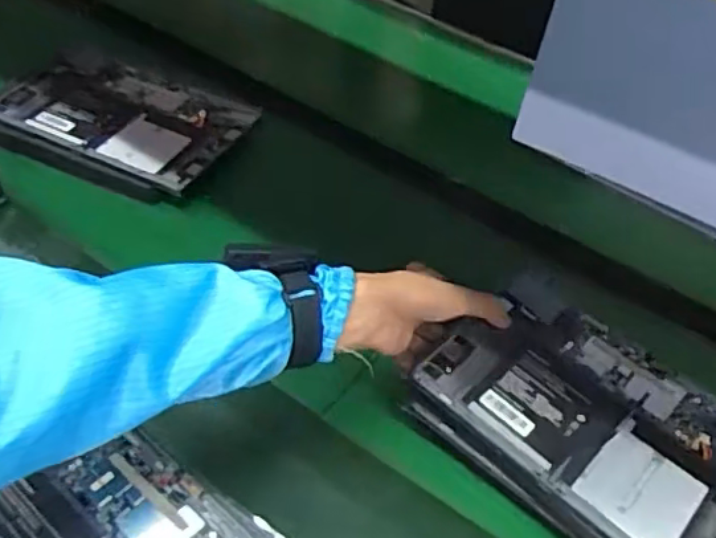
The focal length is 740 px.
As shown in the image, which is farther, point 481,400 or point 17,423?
point 481,400

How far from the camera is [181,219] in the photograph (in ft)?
2.65

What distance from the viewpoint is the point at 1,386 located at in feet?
1.29

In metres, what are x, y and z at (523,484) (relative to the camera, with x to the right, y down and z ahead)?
(0.119, 0.155, 0.528)

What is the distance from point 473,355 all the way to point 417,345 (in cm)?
6.5

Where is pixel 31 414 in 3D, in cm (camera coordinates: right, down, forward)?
(-17.0, 7.5, 38.7)

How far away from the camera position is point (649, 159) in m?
0.64

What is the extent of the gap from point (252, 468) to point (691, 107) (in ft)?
1.53

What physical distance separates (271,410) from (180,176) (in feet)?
0.98

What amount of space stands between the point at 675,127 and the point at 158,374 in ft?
1.57

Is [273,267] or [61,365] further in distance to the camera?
[273,267]

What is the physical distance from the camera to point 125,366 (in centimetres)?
42.8

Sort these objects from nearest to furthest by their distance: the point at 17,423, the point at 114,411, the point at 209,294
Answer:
1. the point at 17,423
2. the point at 114,411
3. the point at 209,294

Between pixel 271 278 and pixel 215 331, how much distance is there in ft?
0.20

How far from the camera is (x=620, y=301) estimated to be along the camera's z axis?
0.74 metres

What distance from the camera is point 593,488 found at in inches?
20.27

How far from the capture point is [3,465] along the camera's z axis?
15.41 inches

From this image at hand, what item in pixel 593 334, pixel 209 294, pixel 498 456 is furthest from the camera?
pixel 593 334

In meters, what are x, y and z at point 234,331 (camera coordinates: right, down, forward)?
(-0.078, 0.040, 0.472)

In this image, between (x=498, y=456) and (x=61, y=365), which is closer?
(x=61, y=365)

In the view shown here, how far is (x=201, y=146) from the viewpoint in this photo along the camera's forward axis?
2.684 ft

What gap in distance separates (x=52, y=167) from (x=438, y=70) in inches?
20.88

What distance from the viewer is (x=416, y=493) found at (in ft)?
1.83
